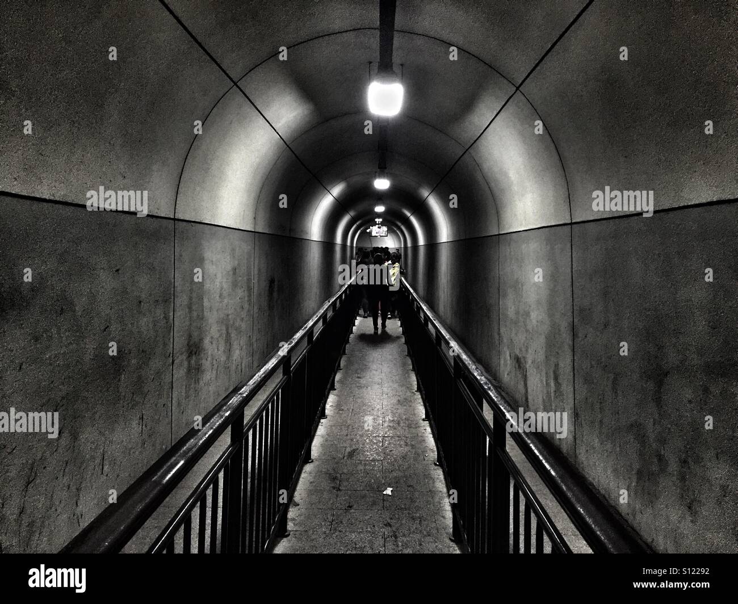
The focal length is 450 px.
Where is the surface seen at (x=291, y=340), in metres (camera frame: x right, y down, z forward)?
(-0.59, 0.30, 3.43)

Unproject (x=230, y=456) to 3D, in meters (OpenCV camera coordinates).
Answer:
(-0.62, 0.69, 2.01)

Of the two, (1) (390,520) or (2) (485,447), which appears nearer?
(2) (485,447)

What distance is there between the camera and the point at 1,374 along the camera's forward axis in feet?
7.41

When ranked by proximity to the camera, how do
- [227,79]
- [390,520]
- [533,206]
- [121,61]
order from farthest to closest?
[533,206] → [227,79] → [390,520] → [121,61]

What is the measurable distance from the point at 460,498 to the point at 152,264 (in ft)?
10.2

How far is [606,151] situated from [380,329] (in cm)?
1015

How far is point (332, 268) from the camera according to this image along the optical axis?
16.1 meters

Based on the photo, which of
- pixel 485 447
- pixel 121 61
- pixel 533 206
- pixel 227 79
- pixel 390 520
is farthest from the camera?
pixel 533 206

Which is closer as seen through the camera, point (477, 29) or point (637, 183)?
point (637, 183)

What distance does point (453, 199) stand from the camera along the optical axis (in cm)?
930

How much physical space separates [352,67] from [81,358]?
3913 millimetres

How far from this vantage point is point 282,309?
8562 millimetres

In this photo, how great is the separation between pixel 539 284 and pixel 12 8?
482cm

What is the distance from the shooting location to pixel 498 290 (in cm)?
676

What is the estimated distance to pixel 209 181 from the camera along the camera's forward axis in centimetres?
495

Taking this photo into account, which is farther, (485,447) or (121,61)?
(121,61)

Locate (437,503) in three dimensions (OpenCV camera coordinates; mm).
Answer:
(571, 1666, 3715)

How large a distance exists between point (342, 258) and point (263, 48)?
15923 mm

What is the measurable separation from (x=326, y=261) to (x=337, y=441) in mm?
10114

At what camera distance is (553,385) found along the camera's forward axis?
15.2ft

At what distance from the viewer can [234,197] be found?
19.1 ft

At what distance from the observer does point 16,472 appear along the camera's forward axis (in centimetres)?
236
